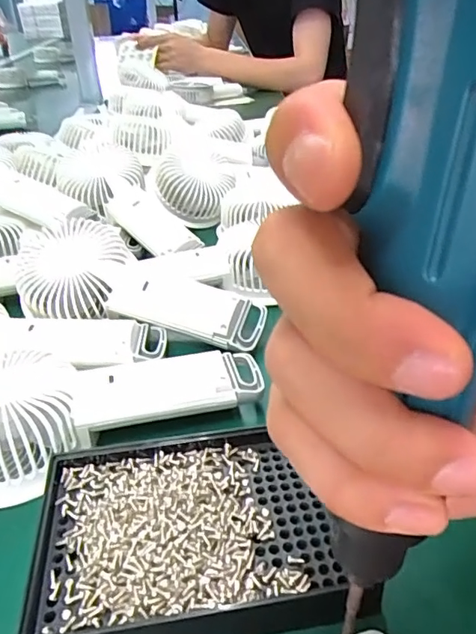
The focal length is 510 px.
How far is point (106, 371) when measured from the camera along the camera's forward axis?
0.945 ft

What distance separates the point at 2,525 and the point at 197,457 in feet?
0.322

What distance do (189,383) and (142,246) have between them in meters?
0.203

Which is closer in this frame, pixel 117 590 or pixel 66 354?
pixel 117 590

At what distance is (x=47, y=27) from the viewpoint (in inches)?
78.17

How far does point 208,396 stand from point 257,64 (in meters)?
0.972

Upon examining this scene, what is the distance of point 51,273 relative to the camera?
34.9 centimetres

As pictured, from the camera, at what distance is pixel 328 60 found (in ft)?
3.800

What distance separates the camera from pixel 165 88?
749 mm

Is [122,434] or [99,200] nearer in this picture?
[122,434]

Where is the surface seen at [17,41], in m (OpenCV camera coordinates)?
(-0.884, -1.105, 2.032)

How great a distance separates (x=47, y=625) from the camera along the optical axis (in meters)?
0.192

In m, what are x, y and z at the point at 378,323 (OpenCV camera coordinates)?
(0.026, 0.001, 0.094)

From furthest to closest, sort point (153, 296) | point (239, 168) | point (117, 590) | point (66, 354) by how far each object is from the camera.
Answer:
point (239, 168), point (153, 296), point (66, 354), point (117, 590)

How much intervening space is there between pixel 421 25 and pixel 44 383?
0.791ft

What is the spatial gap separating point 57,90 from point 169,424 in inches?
49.90

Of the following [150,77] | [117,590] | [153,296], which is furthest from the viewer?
[150,77]

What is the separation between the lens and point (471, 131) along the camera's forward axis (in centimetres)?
8.6

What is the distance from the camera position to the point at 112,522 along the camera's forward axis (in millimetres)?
219

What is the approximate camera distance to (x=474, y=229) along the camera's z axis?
9.3cm

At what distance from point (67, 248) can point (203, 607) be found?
9.81 inches

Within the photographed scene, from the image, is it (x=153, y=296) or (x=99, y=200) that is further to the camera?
(x=99, y=200)

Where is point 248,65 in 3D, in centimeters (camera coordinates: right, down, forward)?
(2.3, -53.0, 106.7)
